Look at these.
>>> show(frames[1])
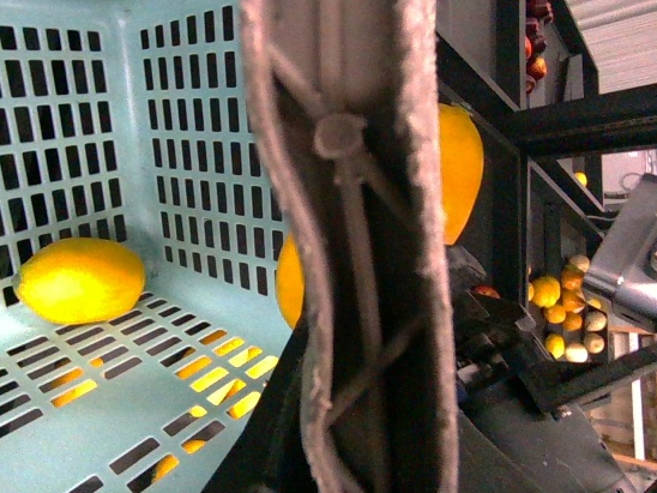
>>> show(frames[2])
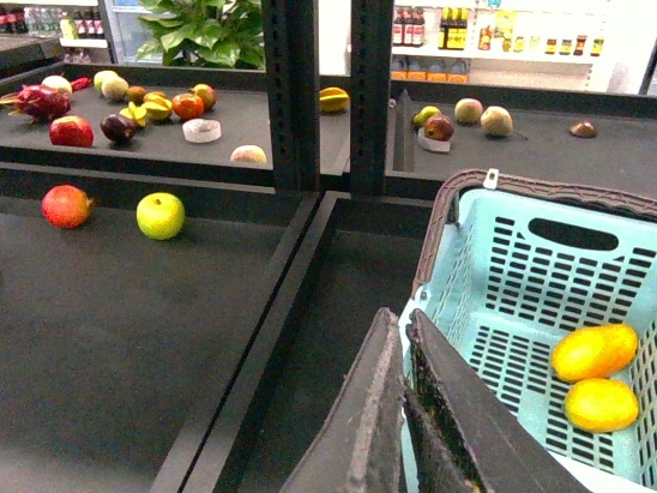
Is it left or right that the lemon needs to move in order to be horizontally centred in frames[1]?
Right

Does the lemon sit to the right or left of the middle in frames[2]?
Right

